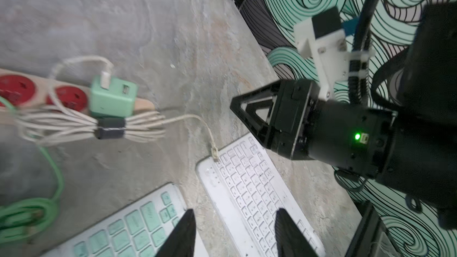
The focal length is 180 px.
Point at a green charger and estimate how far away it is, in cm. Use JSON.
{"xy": [111, 102], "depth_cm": 19.1}
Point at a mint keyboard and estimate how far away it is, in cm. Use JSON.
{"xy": [120, 244], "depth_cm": 19.6}
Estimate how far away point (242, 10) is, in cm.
67.7
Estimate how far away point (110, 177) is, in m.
0.223
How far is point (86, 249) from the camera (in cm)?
18.1
